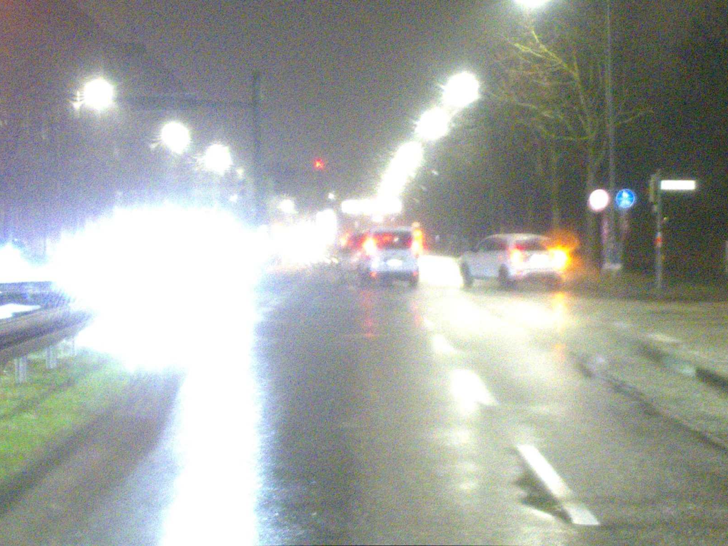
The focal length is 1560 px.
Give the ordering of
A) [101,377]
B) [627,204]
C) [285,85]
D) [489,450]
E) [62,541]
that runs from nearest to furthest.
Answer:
[62,541] → [489,450] → [101,377] → [285,85] → [627,204]

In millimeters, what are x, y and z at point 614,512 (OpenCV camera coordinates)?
(1437, 1367, 8954)

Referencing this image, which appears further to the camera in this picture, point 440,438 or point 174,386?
point 174,386

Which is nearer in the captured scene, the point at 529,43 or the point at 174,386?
the point at 174,386

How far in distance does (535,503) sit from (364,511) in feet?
3.34

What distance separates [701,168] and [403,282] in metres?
9.39

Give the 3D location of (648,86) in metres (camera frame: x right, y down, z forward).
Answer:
(10.13, -6.62, 55.47)

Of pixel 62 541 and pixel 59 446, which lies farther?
pixel 59 446

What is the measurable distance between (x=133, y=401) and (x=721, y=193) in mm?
34662

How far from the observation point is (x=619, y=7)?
5569 cm

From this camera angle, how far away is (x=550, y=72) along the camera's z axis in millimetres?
58022

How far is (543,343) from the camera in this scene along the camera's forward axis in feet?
73.0

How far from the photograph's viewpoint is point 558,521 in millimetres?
8697

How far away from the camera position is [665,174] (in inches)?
2063

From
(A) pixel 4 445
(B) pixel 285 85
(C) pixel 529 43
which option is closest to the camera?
(A) pixel 4 445

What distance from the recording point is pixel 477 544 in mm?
7967

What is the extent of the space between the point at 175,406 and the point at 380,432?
238cm

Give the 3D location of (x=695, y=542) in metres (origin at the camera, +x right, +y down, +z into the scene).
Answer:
(1.71, 1.38, 8.03)

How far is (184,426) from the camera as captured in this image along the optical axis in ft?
42.4

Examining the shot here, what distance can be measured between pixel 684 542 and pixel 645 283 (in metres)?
41.4

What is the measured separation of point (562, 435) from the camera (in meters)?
12.3

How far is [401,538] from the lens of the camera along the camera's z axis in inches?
318

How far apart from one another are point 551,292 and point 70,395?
32480mm
